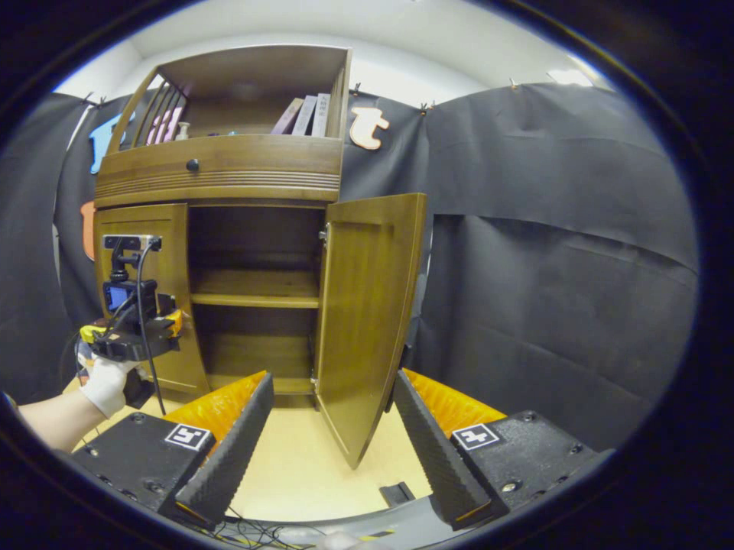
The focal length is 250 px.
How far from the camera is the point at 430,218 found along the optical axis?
3.898 feet

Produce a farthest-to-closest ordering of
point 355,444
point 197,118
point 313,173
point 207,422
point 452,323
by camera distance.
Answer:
point 452,323 → point 197,118 → point 313,173 → point 355,444 → point 207,422

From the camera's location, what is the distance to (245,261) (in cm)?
79.1

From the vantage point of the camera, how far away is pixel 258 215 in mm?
773

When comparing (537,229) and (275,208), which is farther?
(275,208)

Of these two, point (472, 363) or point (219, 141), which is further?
point (472, 363)

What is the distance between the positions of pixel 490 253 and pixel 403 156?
71.5 cm

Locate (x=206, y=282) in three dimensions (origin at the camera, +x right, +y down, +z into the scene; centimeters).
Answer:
(-41.3, 2.0, 53.6)

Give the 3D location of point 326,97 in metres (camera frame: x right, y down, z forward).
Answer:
(-0.100, -0.653, 0.582)

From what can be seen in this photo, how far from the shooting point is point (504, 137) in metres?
0.688

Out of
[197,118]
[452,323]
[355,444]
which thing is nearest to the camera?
[355,444]

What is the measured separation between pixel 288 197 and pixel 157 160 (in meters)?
0.306

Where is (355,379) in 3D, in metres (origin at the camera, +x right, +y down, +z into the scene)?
(-0.012, 0.166, 0.315)

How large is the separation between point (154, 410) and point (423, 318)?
3.998 ft

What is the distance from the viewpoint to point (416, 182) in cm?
117.2

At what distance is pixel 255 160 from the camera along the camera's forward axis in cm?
37.4

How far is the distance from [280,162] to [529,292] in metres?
0.795

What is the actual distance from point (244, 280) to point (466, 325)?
2.714ft

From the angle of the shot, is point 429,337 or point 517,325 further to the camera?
point 429,337

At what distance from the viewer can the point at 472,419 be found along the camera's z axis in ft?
0.280

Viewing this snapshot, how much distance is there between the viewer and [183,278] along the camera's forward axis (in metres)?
0.383

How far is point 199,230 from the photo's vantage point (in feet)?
2.302

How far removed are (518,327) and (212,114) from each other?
54.19 inches
